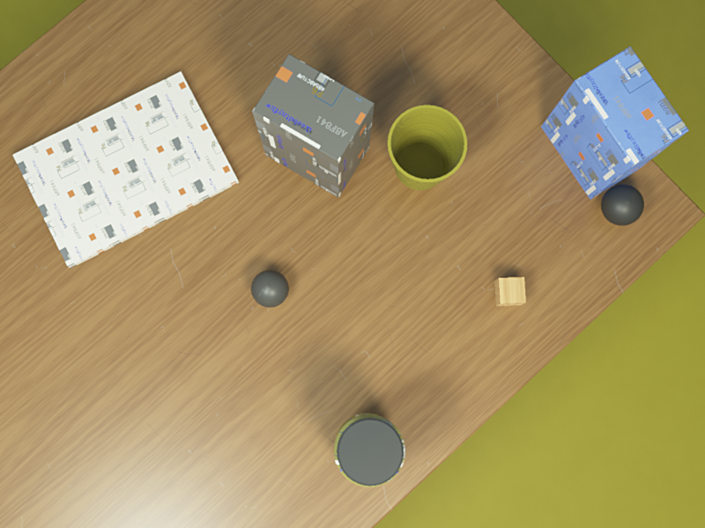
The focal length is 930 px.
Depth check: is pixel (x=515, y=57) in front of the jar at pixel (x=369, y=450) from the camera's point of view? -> no
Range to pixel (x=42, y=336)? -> That's 98.7 cm.
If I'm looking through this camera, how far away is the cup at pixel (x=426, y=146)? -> Estimated at 101.8 cm.
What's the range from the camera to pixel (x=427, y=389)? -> Close to 98.4 cm.
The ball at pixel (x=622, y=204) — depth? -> Estimated at 97.1 cm.
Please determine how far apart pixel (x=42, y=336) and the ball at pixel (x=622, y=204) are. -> Estimated: 62.5 cm.
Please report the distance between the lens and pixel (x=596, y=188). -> 98.2 cm or so.
